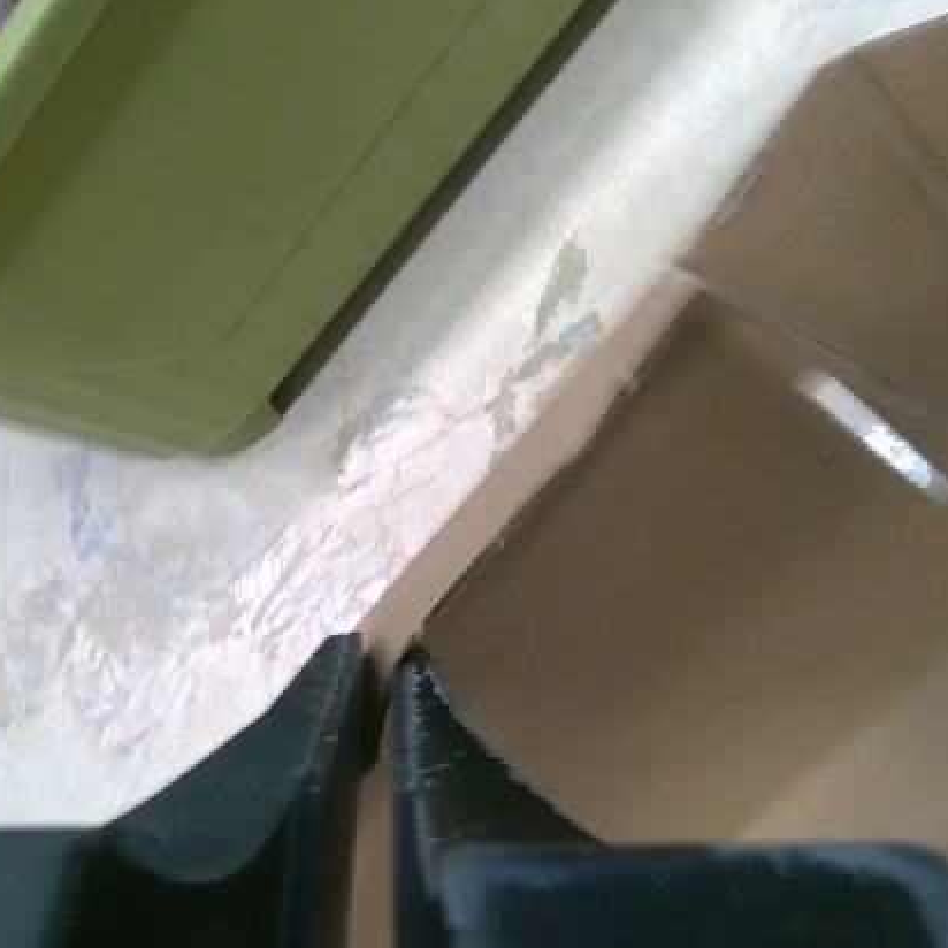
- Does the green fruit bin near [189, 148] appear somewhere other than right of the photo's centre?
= yes
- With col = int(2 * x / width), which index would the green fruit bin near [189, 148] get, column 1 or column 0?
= column 0
